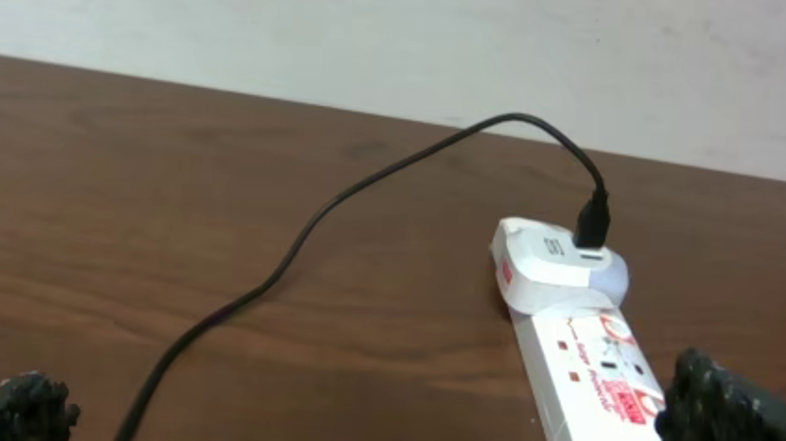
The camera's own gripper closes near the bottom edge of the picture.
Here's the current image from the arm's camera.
Say whether the white adapter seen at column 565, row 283 is less than 500 mm from the pincer tips. Return JSON.
Answer: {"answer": true}
